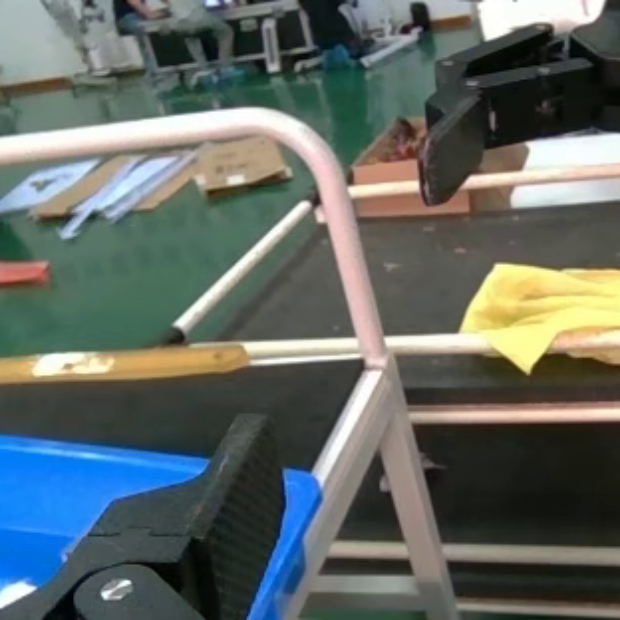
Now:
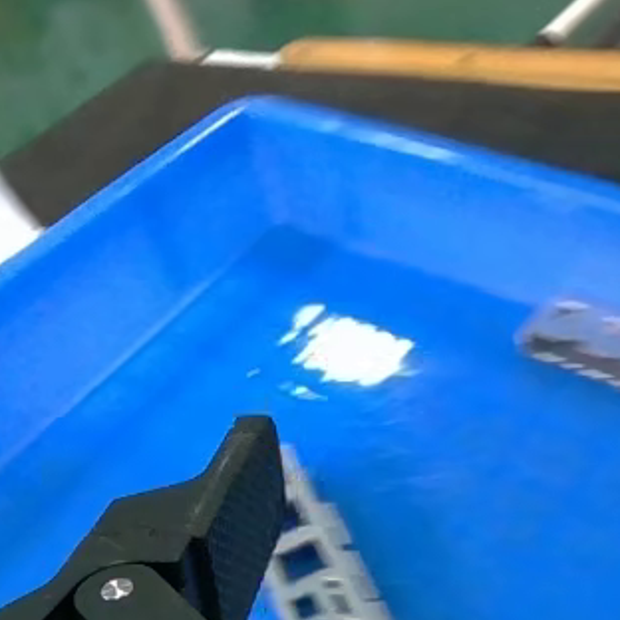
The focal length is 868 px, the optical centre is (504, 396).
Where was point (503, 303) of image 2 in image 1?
[59, 540]
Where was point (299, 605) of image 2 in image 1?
out of view
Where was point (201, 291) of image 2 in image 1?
out of view
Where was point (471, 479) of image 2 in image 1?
out of view
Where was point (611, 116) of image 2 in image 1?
[169, 396]
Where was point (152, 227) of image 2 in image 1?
out of view
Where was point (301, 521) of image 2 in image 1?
out of view
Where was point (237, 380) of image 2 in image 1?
out of view
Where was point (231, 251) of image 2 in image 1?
out of view
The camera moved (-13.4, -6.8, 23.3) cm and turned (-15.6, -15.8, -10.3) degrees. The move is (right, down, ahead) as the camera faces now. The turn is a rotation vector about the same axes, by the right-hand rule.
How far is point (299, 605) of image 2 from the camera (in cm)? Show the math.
Same point in image 1: out of view, so can't triangulate
Depth by eye: about 29.7 cm
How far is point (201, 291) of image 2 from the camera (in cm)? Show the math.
Same point in image 1: out of view, so can't triangulate
Depth by eye: about 44.8 cm
